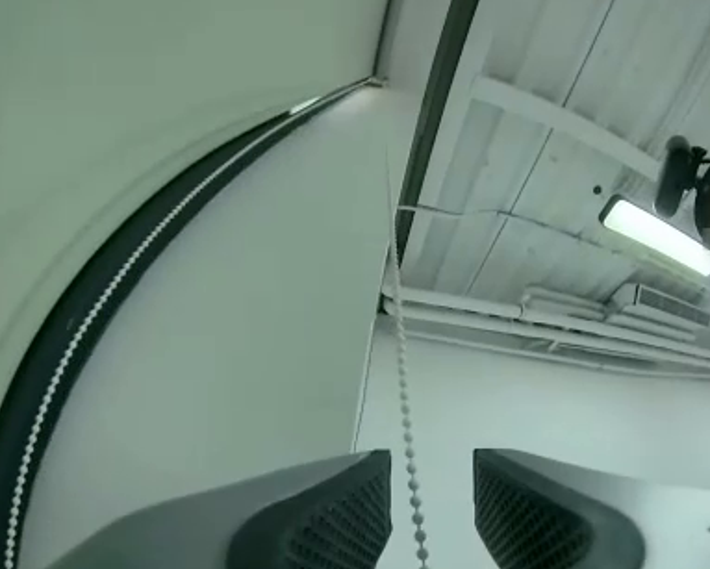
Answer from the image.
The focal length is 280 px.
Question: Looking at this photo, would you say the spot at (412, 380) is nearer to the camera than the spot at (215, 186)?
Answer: No.

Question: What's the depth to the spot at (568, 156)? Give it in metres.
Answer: 1.16 metres.

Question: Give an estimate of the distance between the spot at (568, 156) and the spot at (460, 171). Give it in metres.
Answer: 0.60 metres.

